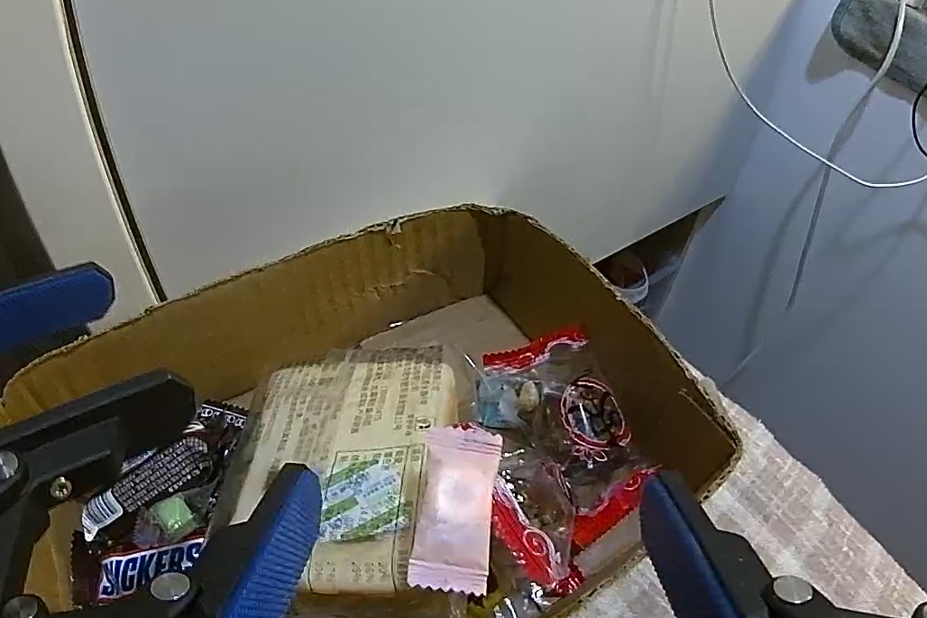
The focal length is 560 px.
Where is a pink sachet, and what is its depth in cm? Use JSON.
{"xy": [454, 518], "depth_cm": 15.1}
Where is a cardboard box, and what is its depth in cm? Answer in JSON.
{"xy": [480, 281], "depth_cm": 29.5}
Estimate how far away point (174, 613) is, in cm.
6.5
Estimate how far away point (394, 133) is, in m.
0.281
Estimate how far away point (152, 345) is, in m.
0.207
